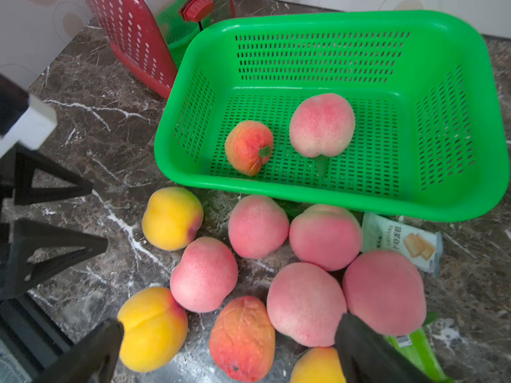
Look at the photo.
Relative position in the image: is the basket at (423, 164) right or left of the round yellow matte-skinned peach at (152, 317)? Answer: right
What horizontal direction, left or right, takes the basket at (423, 164) to the orange-red peach at (242, 338) in this picture? Answer: left
Say whether the pink peach at (383, 286) appears up or down from the basket at (423, 164) in the image. Answer: down
relative to the orange-red peach at (242, 338), is the pink peach at (383, 286) left or right in the picture? Answer: right
